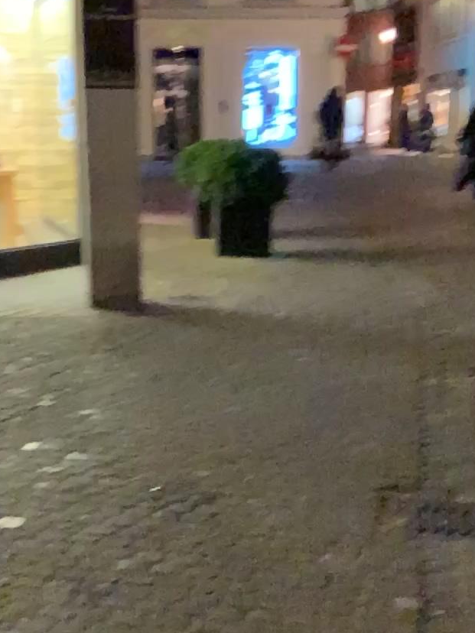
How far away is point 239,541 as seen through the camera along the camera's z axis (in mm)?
3820

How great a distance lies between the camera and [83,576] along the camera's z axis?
137 inches

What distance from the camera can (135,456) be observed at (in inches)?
185

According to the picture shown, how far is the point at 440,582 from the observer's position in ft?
11.6

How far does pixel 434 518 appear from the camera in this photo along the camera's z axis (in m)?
4.09
